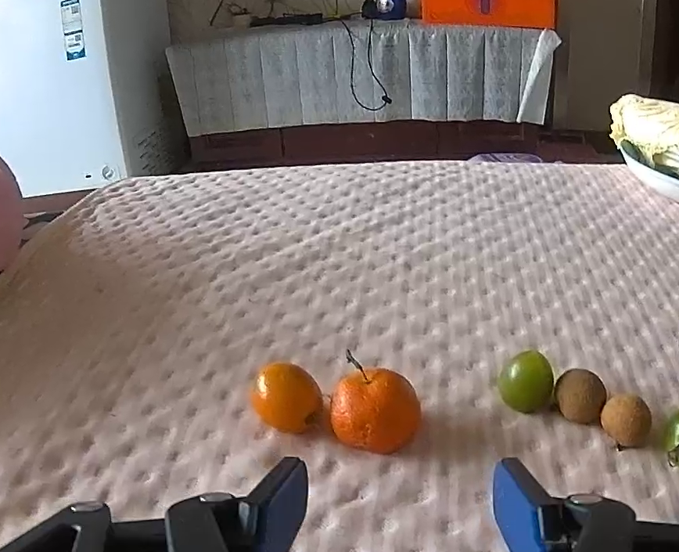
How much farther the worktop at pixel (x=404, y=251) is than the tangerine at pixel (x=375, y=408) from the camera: 0.182 meters.
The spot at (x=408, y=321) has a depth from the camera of 0.348 meters.
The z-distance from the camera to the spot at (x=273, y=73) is 1.811 meters.
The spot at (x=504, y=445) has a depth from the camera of 0.251 meters.
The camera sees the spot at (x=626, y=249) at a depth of 0.410 meters.
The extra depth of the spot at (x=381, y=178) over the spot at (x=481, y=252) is 0.145 meters.
